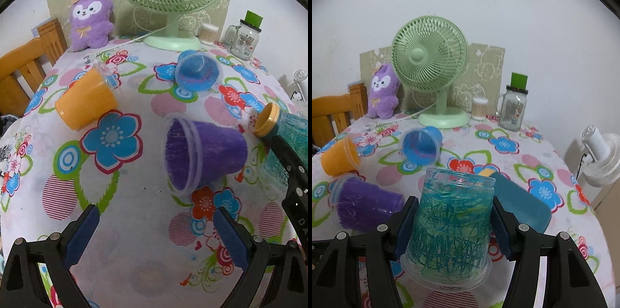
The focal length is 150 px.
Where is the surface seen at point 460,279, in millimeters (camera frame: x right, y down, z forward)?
(-1, 84, 72)

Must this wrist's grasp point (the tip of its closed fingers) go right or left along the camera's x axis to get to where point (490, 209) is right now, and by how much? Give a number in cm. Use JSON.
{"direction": "right", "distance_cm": 2.8}

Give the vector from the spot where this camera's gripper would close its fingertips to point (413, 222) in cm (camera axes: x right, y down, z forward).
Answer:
(-2.6, 0.5, -3.7)

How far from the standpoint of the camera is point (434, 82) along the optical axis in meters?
0.327

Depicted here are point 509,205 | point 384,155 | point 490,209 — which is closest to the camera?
point 490,209

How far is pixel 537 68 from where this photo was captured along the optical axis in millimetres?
464

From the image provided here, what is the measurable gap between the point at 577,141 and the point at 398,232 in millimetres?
876

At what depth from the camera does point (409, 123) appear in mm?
444

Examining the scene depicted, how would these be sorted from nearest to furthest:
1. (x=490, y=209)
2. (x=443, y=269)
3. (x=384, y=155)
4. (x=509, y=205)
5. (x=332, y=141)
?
(x=443, y=269), (x=490, y=209), (x=509, y=205), (x=384, y=155), (x=332, y=141)

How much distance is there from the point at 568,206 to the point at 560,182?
7.0 centimetres

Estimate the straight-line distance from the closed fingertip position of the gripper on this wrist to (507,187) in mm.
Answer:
74

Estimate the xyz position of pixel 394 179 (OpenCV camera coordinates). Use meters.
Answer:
(-0.125, 0.044, 0.231)

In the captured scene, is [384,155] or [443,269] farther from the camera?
[384,155]

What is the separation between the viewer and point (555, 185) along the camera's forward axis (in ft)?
0.850

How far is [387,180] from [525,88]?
1.449 ft

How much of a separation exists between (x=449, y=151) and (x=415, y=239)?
24.6 cm

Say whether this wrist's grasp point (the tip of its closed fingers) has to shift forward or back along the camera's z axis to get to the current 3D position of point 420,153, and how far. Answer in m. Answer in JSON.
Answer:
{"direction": "forward", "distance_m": 0.166}

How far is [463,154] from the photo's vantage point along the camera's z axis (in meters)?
0.318

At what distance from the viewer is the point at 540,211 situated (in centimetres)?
14.4

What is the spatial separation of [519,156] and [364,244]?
0.338 metres

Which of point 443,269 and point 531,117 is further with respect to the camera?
point 531,117

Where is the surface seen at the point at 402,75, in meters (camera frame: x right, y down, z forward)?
(-0.164, -0.215, 0.323)

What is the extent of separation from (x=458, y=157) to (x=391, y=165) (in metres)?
0.140

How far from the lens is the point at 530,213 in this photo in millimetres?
142

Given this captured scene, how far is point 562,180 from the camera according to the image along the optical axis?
0.900 feet

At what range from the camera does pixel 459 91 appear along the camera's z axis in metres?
0.528
